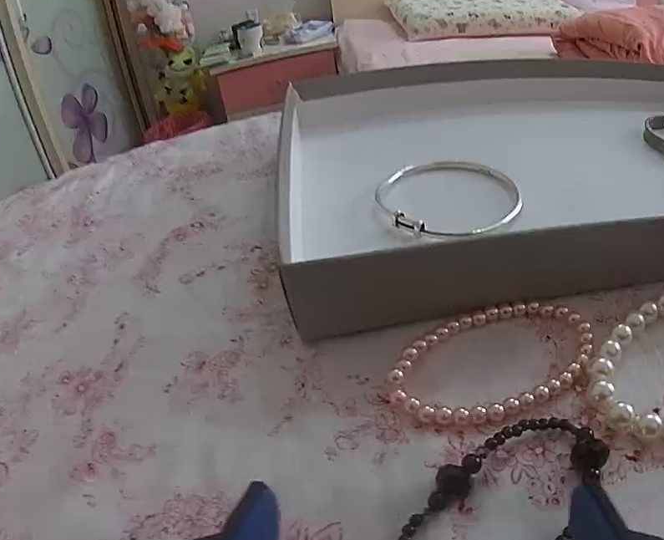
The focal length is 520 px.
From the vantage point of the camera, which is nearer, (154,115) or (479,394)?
(479,394)

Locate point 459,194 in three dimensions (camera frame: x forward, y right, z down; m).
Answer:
(0.246, 0.061, -0.038)

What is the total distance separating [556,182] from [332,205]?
0.115 metres

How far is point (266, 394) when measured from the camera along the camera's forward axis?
6.69 inches

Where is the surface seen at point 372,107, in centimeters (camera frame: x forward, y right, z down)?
(33.3, 2.4, -10.9)

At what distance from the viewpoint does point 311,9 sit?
1966 millimetres

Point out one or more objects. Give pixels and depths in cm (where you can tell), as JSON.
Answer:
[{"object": "thin silver bangle", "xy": [449, 200]}, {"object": "grey tray", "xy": [470, 294], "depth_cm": 17.5}, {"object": "pink pearl bracelet", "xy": [491, 365]}, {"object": "black bead bracelet", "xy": [495, 528]}]

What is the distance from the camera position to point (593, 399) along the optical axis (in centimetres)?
13.9

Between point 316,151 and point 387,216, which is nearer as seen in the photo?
point 387,216

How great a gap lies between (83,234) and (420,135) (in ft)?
0.708

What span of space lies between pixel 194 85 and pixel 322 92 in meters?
1.779

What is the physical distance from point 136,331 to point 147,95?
213.2 centimetres

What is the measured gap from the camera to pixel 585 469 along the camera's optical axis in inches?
4.86

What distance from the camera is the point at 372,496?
0.133 m

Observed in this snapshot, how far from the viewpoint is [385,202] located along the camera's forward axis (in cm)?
24.9

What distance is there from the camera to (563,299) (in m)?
0.180

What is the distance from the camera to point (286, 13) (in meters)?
1.888

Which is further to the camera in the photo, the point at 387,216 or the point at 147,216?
the point at 147,216
